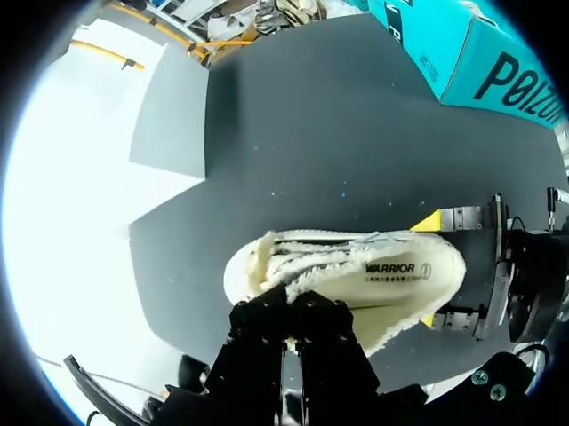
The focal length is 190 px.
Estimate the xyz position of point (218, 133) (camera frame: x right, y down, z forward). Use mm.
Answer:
(-121, -144, 281)

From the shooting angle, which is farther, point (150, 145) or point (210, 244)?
point (210, 244)

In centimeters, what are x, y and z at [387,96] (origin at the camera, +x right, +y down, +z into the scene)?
(12.6, -15.7, 18.1)

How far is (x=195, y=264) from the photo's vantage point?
0.962 ft

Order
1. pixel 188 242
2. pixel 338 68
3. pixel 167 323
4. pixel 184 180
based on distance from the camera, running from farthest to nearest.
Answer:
pixel 167 323 → pixel 188 242 → pixel 184 180 → pixel 338 68

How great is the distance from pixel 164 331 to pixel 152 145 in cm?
48.0

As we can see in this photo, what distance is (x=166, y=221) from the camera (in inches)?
12.97

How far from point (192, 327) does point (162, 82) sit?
1.536 ft

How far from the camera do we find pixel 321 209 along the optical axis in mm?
215

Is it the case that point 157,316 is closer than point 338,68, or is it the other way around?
point 338,68

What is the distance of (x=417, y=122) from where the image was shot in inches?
6.61

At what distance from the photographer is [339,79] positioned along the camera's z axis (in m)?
0.204

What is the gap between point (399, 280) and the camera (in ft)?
0.507

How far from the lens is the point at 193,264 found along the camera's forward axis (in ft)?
0.969

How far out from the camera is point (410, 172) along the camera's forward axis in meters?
0.175

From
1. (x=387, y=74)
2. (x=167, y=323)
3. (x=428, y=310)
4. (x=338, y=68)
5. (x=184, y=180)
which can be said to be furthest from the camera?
(x=167, y=323)

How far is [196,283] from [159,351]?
122.3 cm

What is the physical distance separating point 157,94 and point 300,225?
29.6 cm

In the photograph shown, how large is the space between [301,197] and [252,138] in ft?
0.383

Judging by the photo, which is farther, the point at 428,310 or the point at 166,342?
the point at 166,342

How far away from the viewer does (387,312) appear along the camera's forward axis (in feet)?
0.473

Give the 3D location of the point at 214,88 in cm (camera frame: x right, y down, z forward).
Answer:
(-15.3, -26.6, 29.6)

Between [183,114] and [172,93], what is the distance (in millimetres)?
48
